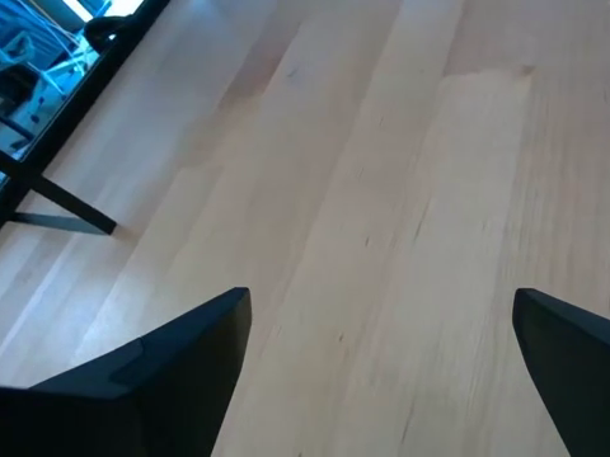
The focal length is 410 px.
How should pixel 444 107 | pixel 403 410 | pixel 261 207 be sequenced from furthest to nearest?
1. pixel 261 207
2. pixel 444 107
3. pixel 403 410

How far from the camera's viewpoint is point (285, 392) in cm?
17.3

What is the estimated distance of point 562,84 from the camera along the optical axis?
0.585 ft

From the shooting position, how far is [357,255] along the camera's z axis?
0.622 feet

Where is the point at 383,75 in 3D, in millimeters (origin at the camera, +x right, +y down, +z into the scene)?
(48, -93, 248)

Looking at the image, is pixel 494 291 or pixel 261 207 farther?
pixel 261 207

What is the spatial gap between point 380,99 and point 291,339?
145mm

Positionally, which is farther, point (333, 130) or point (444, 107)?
point (333, 130)

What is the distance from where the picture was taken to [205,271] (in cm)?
24.0

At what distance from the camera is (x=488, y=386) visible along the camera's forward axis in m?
0.13

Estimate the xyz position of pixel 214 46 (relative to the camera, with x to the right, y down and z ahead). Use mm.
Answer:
(-87, -176, 407)

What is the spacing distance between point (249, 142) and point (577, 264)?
21.2 cm

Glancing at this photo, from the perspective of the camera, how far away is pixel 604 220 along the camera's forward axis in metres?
0.14

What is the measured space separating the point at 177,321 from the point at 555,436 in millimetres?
115

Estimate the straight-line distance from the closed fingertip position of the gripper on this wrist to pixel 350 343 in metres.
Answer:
0.07

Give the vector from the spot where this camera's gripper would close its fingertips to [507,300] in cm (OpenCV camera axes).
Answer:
(5.4, 0.6, 3.6)

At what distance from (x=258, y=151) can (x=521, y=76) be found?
16.0cm

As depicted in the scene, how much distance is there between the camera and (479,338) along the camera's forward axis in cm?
14.3

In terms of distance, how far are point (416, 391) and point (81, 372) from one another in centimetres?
11.5

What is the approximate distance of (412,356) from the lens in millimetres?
152

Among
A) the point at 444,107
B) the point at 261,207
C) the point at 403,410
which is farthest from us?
the point at 261,207

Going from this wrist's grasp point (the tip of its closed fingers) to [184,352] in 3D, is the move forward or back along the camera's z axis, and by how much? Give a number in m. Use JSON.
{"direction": "back", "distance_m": 0.034}

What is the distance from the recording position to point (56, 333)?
28.7 centimetres

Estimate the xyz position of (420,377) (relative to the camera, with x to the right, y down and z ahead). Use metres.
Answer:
(0.042, 0.055, 0.147)

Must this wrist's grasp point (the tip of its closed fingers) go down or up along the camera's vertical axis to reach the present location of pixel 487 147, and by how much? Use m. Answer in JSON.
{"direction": "up", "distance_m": 0.057}

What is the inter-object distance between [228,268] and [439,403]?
0.438ft

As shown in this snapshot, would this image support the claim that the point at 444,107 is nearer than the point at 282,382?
No
